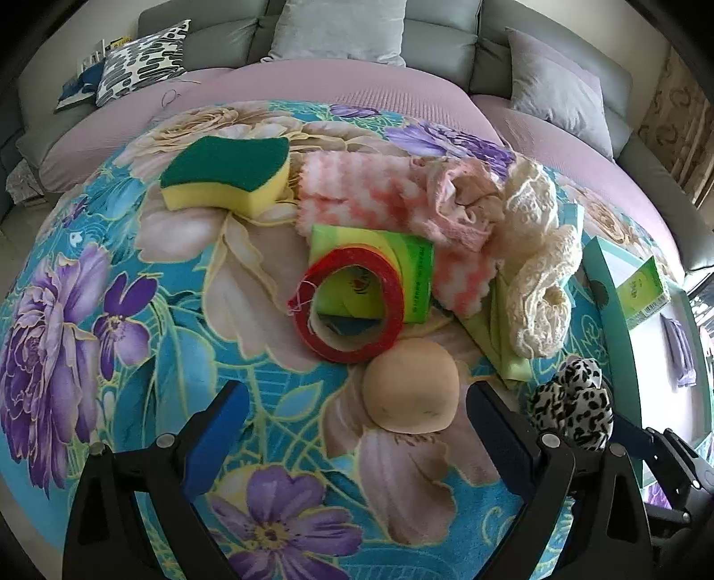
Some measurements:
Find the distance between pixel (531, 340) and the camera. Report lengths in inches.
Roughly 4.7 inches
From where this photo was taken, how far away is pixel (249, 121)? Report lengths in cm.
Roughly 26.5 centimetres
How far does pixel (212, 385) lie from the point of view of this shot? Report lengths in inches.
Roughly 4.9 inches
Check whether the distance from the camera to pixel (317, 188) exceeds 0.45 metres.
No
